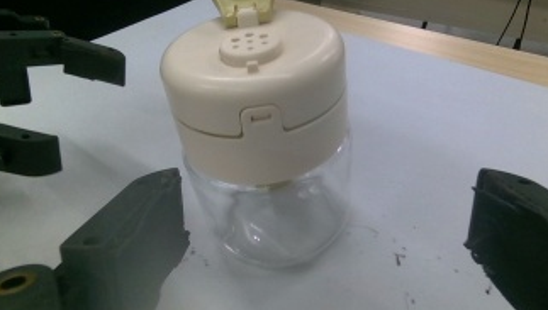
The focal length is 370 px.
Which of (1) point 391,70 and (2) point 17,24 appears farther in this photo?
(1) point 391,70

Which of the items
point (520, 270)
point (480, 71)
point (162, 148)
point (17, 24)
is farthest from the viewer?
point (480, 71)

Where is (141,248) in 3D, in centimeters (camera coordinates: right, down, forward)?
(-2.6, 1.8, 7.4)

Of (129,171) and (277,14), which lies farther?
(129,171)

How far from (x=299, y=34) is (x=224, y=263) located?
13.0cm

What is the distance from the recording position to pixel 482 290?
0.177 m

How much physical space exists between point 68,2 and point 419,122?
0.776m

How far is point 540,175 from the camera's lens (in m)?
0.230

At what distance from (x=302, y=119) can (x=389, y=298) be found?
0.105 metres

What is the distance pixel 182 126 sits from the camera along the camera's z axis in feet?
0.505

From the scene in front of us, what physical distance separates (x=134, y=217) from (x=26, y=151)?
0.124 metres

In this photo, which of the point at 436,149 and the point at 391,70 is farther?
the point at 391,70

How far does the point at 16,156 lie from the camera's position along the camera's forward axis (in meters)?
0.169

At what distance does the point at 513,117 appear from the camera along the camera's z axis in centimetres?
27.7

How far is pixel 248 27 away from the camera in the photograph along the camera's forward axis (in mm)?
164

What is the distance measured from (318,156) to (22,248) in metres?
0.202

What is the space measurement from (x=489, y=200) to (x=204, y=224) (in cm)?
18.0

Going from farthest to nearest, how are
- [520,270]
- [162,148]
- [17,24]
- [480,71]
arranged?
[480,71], [162,148], [17,24], [520,270]

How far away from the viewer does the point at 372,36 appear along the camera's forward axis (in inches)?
18.29

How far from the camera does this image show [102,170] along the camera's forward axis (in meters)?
0.286

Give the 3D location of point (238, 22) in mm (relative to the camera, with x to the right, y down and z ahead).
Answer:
(-16, -59, 167)

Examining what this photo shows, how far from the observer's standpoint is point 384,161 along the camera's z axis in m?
0.256

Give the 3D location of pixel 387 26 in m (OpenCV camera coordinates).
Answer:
(0.150, -0.170, 0.482)
